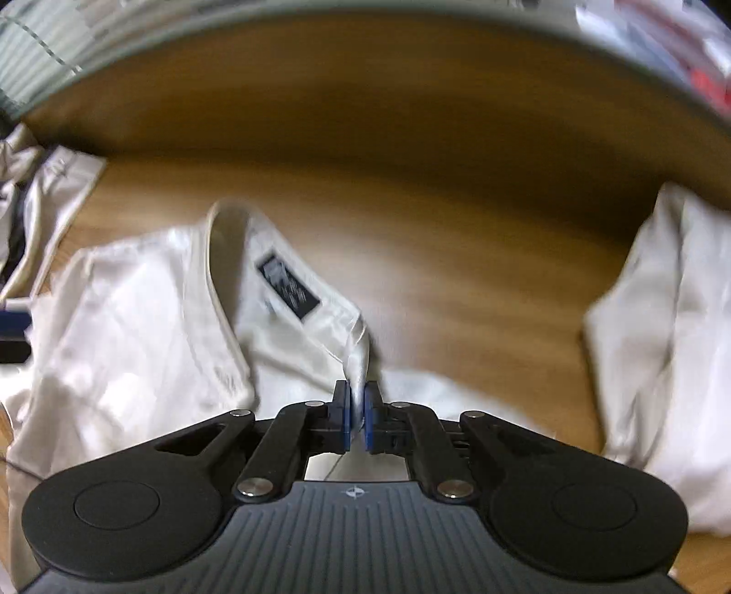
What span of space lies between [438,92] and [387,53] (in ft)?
0.129

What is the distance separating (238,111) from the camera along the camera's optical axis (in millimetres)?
214

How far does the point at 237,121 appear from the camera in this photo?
0.736ft

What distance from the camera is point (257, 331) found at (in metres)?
0.176

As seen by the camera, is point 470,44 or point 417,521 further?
point 470,44

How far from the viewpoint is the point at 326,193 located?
237mm

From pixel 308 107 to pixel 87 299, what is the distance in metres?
0.238

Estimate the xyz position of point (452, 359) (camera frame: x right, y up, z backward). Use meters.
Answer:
(0.047, -0.028, -0.182)

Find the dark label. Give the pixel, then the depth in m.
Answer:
[288, 288], 0.185 m

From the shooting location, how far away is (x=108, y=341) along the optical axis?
7.93 inches

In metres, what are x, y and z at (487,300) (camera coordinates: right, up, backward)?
(0.072, 0.005, -0.194)

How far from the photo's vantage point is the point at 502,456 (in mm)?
63

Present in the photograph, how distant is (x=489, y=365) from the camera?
179mm

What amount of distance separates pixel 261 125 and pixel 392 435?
9.48 inches

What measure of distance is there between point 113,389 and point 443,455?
0.229 metres

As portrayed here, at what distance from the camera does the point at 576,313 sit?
0.184 m

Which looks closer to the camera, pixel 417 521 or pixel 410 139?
pixel 417 521

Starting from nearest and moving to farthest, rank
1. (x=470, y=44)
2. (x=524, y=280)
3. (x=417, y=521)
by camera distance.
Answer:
(x=417, y=521) < (x=470, y=44) < (x=524, y=280)
